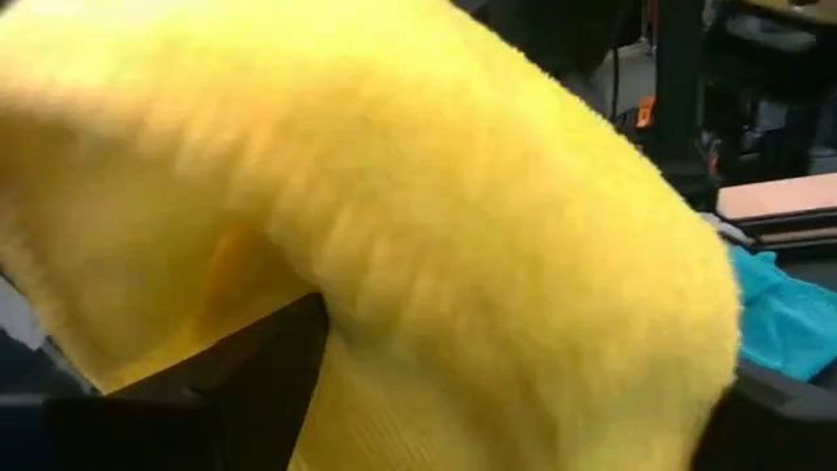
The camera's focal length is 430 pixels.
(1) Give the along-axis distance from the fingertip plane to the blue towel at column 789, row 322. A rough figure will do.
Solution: About 25 cm.
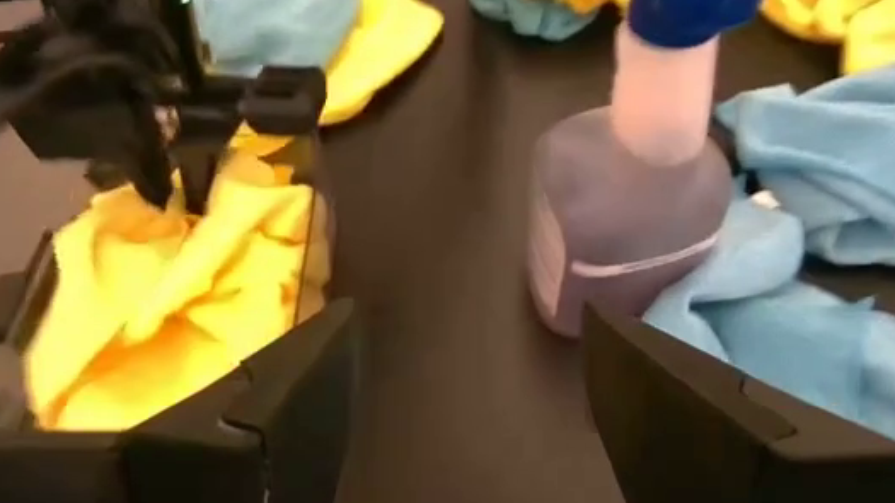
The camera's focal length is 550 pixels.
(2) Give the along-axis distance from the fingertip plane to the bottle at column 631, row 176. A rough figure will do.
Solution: About 14 cm.
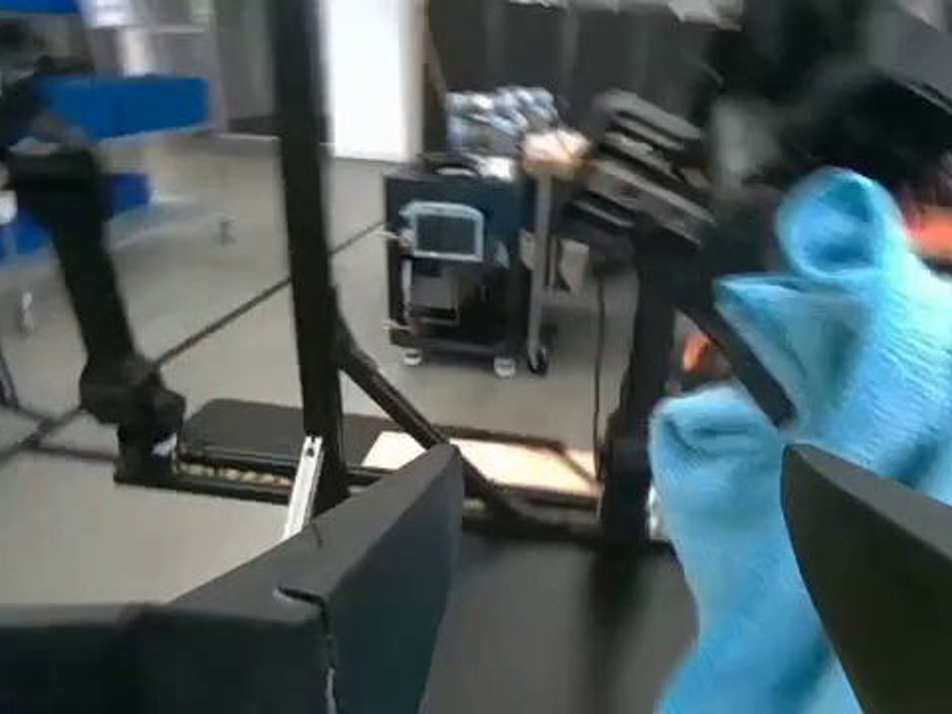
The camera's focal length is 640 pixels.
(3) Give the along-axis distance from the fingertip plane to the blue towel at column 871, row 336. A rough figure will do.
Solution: About 9 cm.
